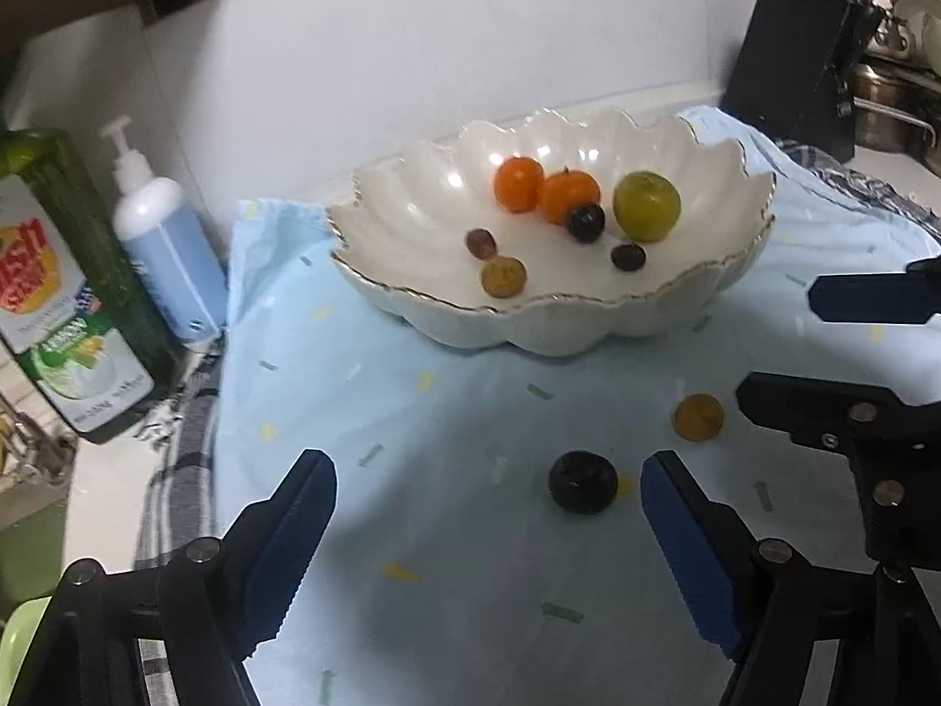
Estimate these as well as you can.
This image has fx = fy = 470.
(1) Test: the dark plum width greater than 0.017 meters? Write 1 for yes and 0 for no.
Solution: 1
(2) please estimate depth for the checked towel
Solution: ~0.203 meters
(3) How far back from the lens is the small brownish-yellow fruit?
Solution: ~0.190 meters
